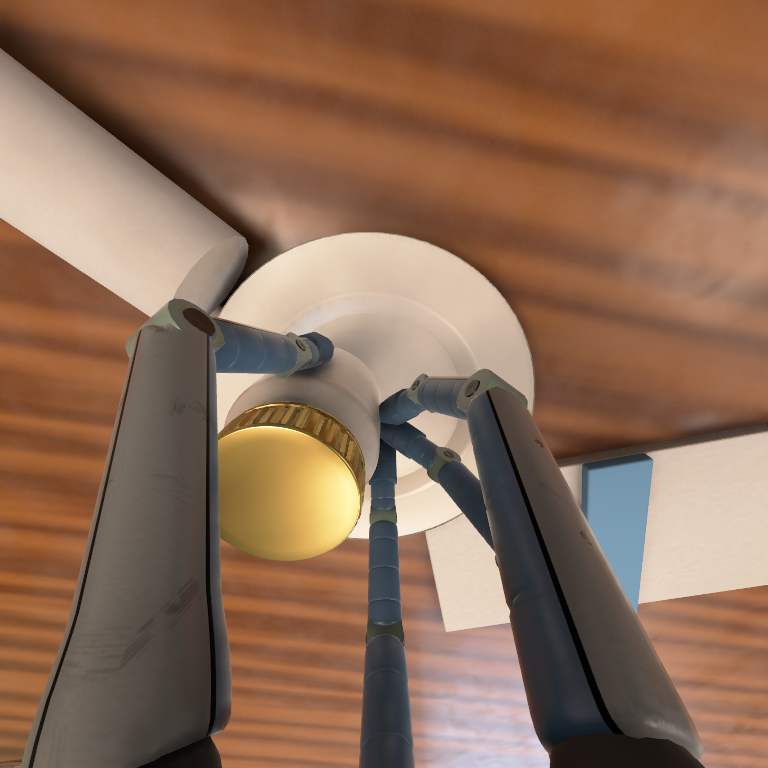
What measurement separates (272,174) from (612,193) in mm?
213

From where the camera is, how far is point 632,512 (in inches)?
10.36

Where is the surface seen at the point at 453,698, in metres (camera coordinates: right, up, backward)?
(0.084, -0.382, -0.388)

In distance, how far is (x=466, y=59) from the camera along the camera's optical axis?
17.8 cm

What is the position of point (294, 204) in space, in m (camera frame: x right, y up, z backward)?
(-0.057, 0.114, -0.202)

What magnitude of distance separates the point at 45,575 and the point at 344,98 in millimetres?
482

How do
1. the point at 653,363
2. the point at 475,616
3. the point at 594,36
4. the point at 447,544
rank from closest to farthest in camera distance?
the point at 594,36 < the point at 653,363 < the point at 447,544 < the point at 475,616

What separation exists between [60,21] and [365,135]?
6.68 inches

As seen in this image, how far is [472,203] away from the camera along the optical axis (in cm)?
20.3

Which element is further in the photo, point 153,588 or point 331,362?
point 331,362

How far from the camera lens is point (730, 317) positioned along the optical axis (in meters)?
0.230

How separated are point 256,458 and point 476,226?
192mm

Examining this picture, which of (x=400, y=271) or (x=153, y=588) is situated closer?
(x=153, y=588)

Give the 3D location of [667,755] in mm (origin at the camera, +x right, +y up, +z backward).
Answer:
(25, -32, -28)

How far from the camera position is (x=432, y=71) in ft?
0.590

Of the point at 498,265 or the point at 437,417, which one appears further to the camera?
the point at 437,417

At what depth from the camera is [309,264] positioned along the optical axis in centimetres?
19.9

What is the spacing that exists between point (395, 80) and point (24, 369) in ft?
1.060

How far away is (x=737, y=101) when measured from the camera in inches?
7.32

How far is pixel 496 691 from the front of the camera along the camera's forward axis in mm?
384

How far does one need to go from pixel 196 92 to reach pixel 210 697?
10.38 inches

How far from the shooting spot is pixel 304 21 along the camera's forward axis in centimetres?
17.2

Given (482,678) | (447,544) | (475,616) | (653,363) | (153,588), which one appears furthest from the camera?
(482,678)
